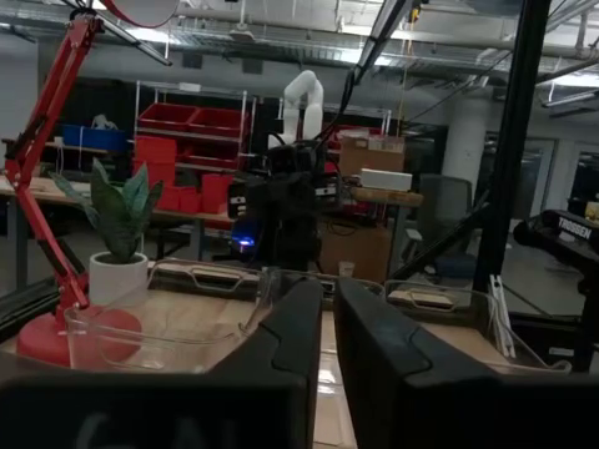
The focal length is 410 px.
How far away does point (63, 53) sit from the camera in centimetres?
51.7

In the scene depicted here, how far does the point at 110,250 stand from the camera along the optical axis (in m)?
0.701

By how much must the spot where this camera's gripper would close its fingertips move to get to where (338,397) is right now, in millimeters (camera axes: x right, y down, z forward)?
(38, 189, 377)

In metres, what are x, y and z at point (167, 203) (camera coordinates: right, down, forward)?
(-0.750, -0.117, 2.296)

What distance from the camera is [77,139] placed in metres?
3.703

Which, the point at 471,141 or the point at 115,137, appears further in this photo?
the point at 471,141

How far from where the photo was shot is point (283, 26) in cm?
441.0

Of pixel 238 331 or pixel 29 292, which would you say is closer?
pixel 238 331

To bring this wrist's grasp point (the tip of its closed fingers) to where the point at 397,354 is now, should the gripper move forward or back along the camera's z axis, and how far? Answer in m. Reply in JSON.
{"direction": "back", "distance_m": 0.044}

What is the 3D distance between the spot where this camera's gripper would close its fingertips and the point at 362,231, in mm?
2675

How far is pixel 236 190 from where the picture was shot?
639 mm

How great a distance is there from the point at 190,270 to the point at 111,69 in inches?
188.92

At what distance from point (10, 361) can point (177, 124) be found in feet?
12.241

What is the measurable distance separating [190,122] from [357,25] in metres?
2.041

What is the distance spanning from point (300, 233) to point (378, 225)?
7.056 ft

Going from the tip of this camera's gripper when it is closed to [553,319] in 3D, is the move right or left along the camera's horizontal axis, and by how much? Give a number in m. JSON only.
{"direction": "right", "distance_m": 0.495}

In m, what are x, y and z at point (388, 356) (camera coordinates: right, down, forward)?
(0.015, 0.022, 0.066)

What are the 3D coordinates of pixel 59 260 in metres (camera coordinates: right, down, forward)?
(-0.324, 0.048, 0.539)

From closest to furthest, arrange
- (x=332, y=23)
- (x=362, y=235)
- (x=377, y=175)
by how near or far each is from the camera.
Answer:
(x=377, y=175)
(x=362, y=235)
(x=332, y=23)

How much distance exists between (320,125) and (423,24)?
102.64 inches

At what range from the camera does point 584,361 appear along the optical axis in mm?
770

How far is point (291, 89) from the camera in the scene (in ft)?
7.759

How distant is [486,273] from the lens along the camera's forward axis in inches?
29.67

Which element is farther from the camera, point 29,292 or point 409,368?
point 29,292

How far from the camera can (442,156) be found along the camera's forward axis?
16.085ft

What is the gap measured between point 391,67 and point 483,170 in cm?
164.0

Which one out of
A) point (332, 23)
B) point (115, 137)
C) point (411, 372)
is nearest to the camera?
point (411, 372)
